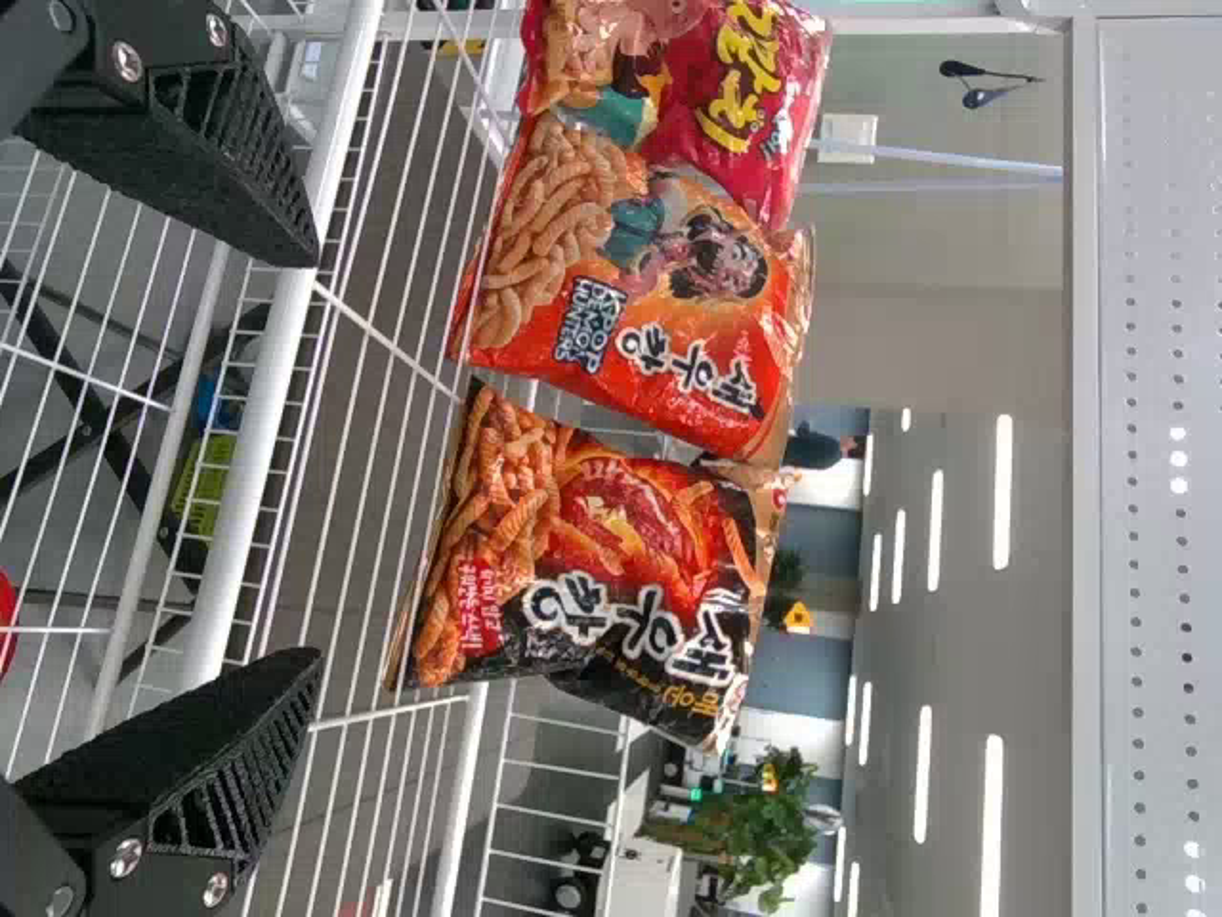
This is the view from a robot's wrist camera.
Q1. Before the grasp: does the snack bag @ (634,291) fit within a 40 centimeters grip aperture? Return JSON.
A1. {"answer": true}

